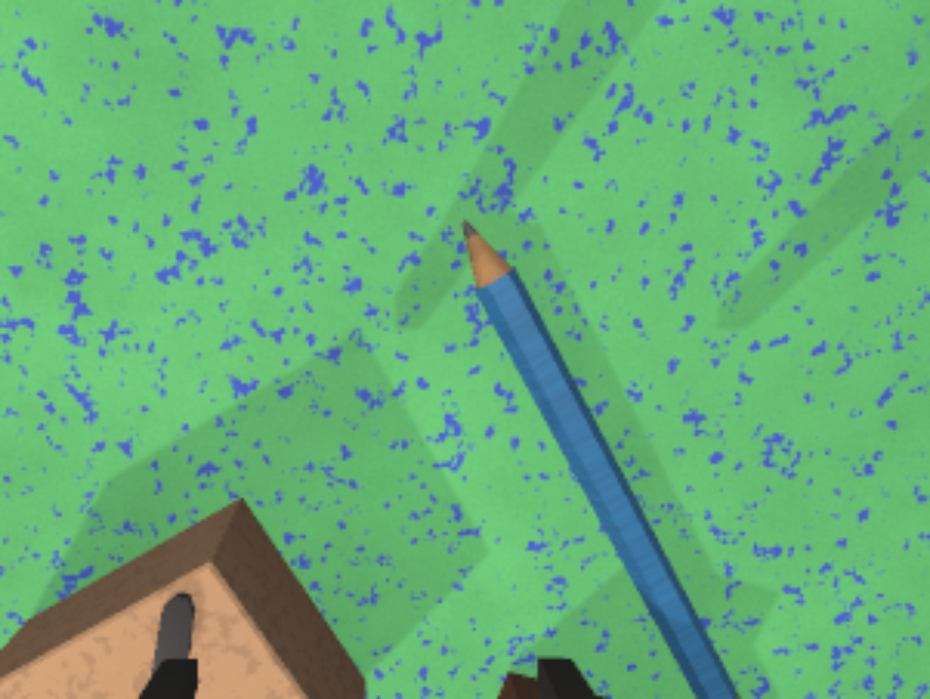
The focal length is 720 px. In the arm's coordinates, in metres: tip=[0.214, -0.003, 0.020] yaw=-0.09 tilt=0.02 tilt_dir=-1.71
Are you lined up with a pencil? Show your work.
Pencil: pixel (607, 490)
Spot straight below the gripper: (367, 548)
Error right in the image ≈ 0.052 m
Error up in the image ≈ 0.018 m
Image right, in the arm's axes = (cos(yaw), sin(yaw)) = (cos(-0.09), sin(-0.09)) = (0.996, -0.090)
Image up, in the arm's axes = (-sin(yaw), cos(yaw)) = (0.090, 0.996)
Move = error right × image right + error up × image up = 0.052 × (0.996, -0.090) + 0.018 × (0.090, 0.996) = (0.053, 0.013) m
Goal = tip + move = (0.214, -0.003) + (0.053, 0.013) = (0.267, 0.010) m
Length of the move = √(0.053² + 0.013²) = 0.055 m
Lined up (within 0.02 m)? 0.055 ≥ 0.02, so no
